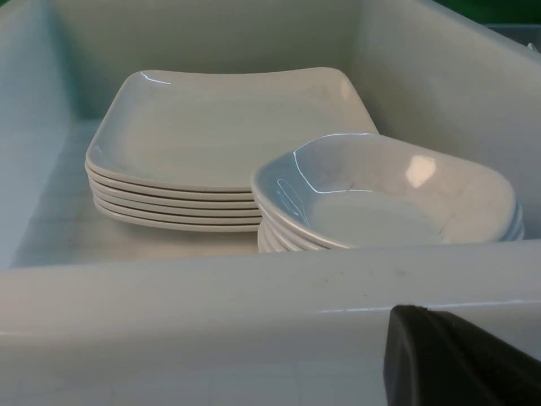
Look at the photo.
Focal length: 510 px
Input: Give the depth of the spot at (391, 283) relative to the camera. Answer in mm. Use a full sentence.
Output: From where the picture was taken, the spot at (391, 283) is about 144 millimeters away.
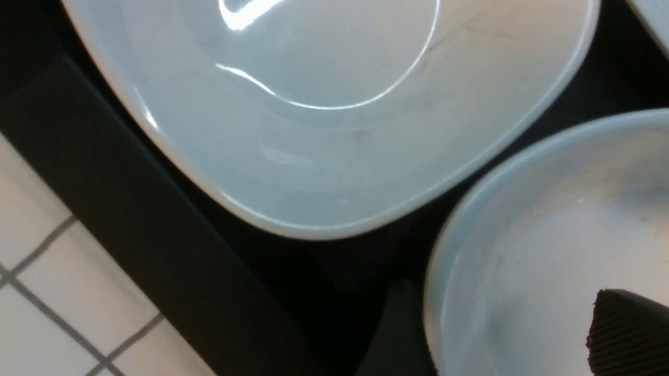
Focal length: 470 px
Input: Give the depth of the spot at (410, 291) relative to the camera. Answer in mm. Use a full sentence.
Output: From where the picture was taken, the spot at (410, 291) is about 109 millimeters away.
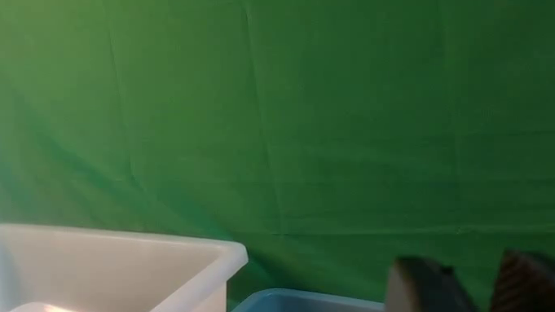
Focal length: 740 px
Input: Give the depth of the spot at (113, 28) relative to the camera. Answer in mm. Use a full sentence.
Output: From where the picture was taken, the spot at (113, 28) is about 832 millimeters away.
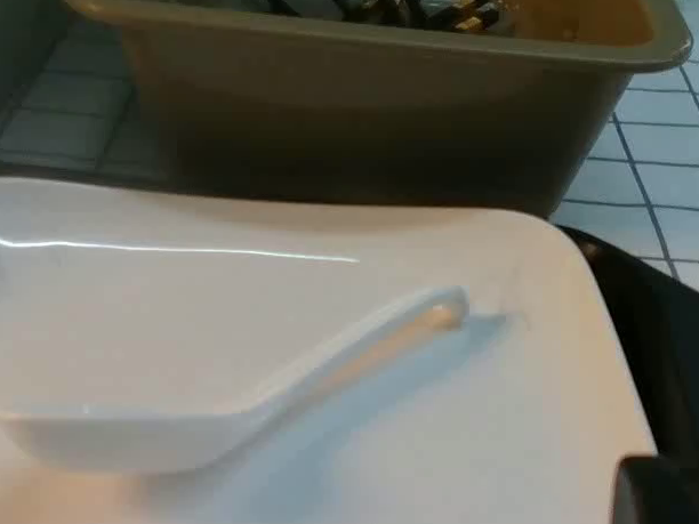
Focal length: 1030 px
Input: Give the depth of the spot at (26, 255) relative to the camera. Answer in mm. Use a full sentence.
Output: From where the picture was taken, the spot at (26, 255) is about 363 millimeters away.
